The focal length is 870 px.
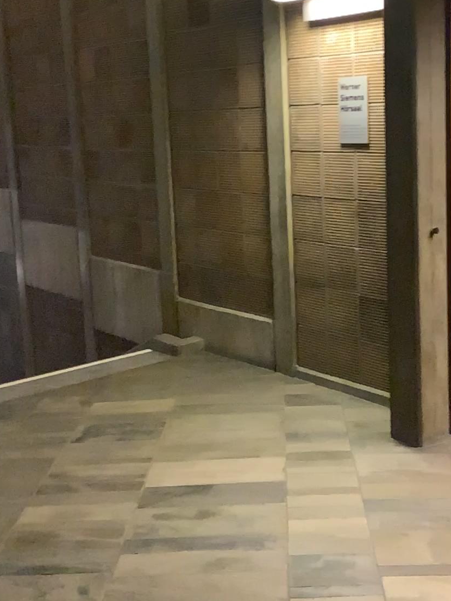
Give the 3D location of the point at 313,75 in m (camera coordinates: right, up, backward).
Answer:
(0.47, 1.22, -4.59)

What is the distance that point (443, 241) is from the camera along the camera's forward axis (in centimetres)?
393

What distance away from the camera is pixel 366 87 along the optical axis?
14.0 ft

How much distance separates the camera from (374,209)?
4.38 meters

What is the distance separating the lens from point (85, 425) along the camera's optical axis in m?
4.50

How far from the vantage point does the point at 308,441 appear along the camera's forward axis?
162 inches

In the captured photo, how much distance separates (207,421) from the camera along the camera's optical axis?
14.7 feet

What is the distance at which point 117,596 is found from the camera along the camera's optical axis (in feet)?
9.49

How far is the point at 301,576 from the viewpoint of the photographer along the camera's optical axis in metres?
2.94

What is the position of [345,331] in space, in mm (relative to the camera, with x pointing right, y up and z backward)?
(652, -169, -4686)

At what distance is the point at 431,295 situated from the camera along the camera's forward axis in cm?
394

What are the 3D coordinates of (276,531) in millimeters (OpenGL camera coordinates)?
(190, -847, -3257)
